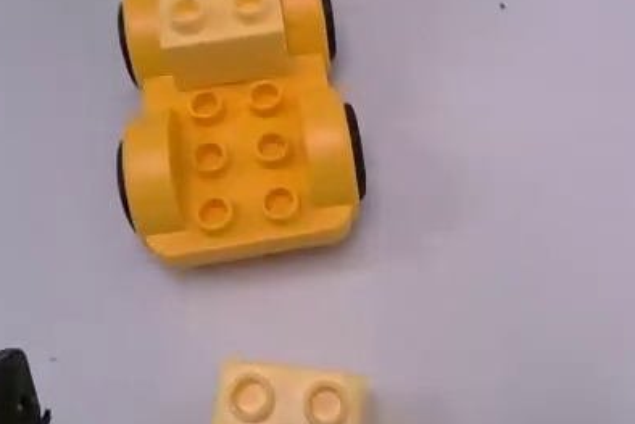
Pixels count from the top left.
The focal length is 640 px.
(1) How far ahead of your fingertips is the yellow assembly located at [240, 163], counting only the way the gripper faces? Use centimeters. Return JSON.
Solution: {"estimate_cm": 7.5}
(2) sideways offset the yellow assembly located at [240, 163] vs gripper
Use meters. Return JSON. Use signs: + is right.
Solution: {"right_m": -0.027}
